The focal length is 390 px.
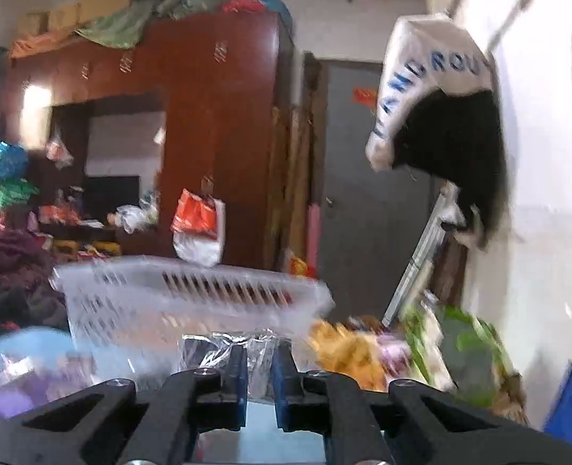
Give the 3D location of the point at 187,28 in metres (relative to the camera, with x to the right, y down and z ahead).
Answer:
(-0.689, -1.493, 2.539)

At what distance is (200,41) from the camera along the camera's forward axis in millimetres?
2525

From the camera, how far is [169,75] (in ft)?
8.463

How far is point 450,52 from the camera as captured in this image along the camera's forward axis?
4.060 feet

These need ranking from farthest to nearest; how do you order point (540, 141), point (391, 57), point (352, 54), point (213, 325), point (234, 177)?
1. point (352, 54)
2. point (234, 177)
3. point (391, 57)
4. point (540, 141)
5. point (213, 325)

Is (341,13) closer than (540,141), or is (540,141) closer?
(540,141)

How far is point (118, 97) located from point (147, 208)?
0.899m

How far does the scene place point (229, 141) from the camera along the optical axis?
2522mm

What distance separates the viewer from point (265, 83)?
2467mm

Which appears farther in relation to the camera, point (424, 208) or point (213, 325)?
point (424, 208)

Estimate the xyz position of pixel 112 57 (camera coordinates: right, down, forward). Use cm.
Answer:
(-132.6, -139.3, 266.7)

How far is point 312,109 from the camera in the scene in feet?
9.417

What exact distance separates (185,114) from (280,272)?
49.68 inches

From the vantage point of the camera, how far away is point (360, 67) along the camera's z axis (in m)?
2.761

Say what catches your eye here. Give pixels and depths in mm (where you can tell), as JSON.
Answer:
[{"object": "green bag", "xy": [459, 351], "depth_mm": 722}, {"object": "small clear-wrapped dark packet", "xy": [205, 353]}, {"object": "basket", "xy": [179, 301], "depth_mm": 316}]

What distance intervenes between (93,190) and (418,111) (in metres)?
2.730

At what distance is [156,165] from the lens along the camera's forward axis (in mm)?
3113

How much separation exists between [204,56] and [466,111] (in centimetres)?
193.6
